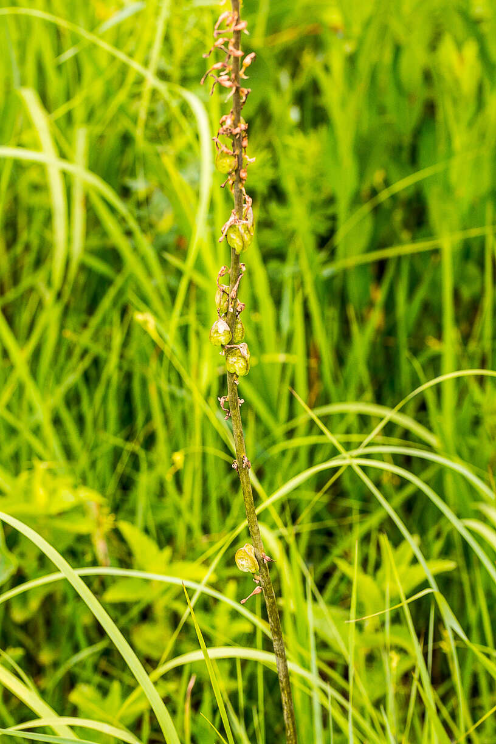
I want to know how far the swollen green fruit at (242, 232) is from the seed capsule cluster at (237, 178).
16 millimeters
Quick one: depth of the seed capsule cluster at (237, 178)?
295 millimeters
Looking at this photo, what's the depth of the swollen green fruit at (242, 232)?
296 millimeters
